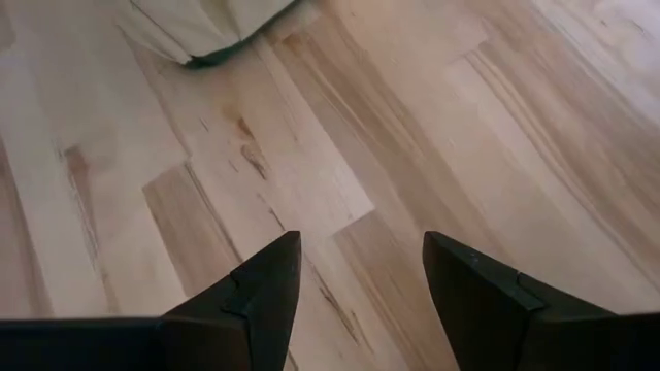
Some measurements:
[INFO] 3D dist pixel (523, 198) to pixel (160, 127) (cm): 25.4
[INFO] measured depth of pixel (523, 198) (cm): 19.7
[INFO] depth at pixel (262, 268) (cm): 7.6
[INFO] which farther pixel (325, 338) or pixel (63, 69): pixel (63, 69)
